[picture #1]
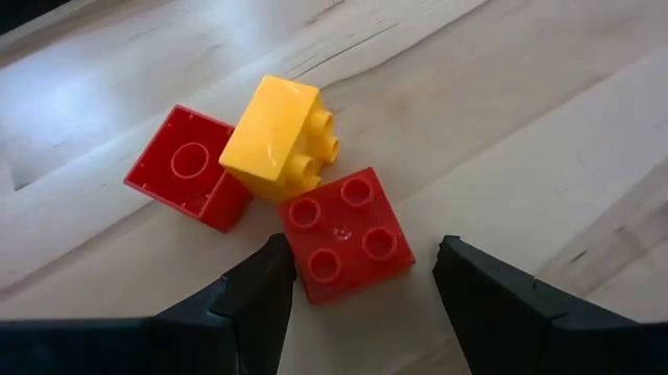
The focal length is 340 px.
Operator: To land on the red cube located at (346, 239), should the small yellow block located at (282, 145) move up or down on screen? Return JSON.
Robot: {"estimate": "down"}
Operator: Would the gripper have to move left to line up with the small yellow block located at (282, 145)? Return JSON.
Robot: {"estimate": true}
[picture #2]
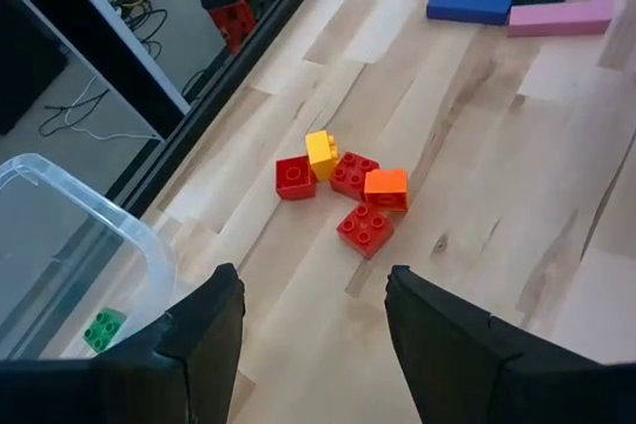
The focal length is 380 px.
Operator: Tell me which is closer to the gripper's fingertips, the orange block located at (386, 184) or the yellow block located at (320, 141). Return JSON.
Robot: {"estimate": "orange block"}
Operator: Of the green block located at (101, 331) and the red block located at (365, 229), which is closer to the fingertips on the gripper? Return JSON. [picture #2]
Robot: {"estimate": "red block"}
